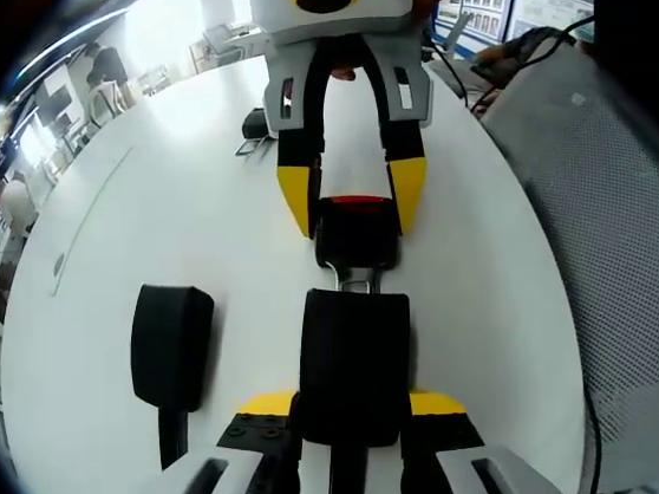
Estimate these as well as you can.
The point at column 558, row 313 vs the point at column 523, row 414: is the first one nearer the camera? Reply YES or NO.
NO
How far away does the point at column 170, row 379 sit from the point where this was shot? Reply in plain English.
The point at column 170, row 379 sits about 100 mm away.
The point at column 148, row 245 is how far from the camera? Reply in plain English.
I'd say 184 mm.
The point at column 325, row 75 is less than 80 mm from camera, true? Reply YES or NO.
NO
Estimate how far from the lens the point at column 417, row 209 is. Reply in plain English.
Depth: 175 mm.
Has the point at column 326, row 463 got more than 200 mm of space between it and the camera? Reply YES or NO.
NO
